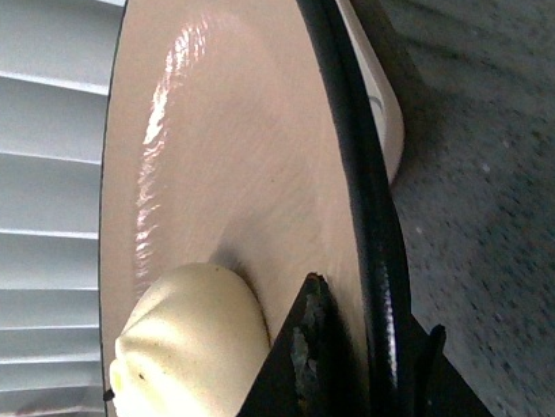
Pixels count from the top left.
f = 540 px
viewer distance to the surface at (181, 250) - 9in.
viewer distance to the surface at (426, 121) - 9in.
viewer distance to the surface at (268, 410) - 3in.
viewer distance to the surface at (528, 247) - 7in.
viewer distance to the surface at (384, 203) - 3in.
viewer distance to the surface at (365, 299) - 3in.
